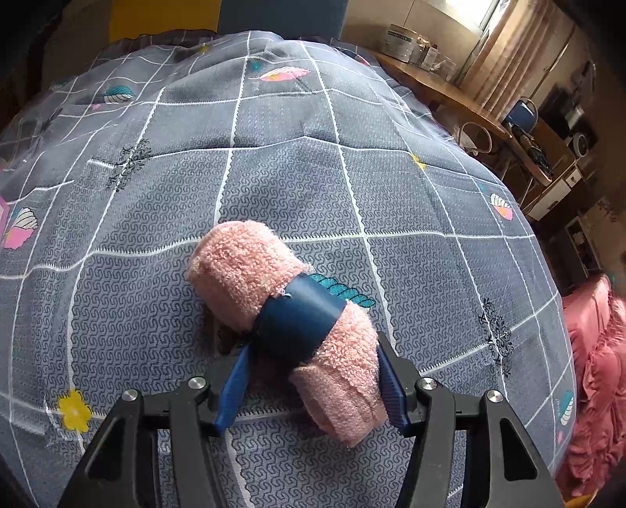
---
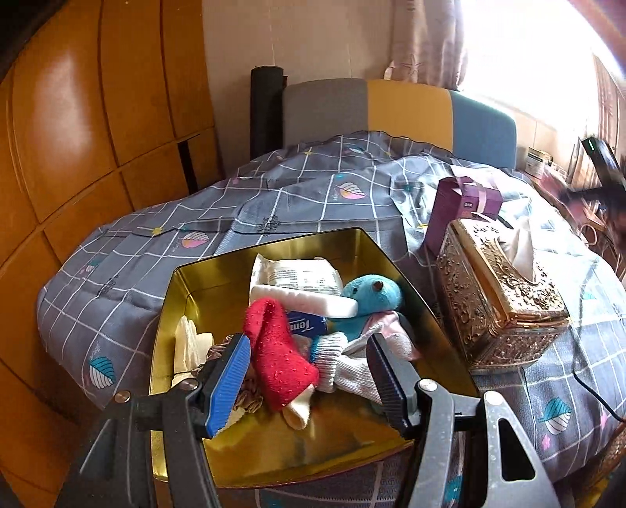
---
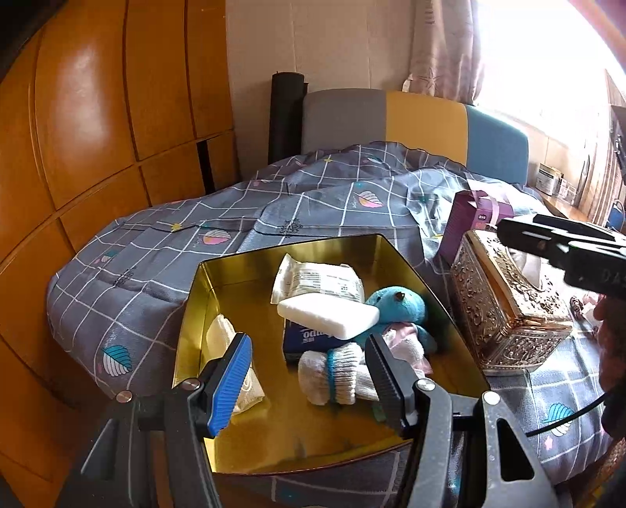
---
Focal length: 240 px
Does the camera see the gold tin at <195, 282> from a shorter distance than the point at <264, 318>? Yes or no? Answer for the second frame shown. no
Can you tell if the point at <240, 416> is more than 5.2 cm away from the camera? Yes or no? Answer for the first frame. yes
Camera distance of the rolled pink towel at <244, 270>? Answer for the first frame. About 10.3 cm.
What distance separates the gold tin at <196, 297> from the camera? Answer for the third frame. The camera is 29.0 cm from the gold tin at <196, 297>.
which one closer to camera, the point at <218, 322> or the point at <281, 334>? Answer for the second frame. It's the point at <281, 334>.
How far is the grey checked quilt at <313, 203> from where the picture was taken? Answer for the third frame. Its depth is about 53.4 cm.
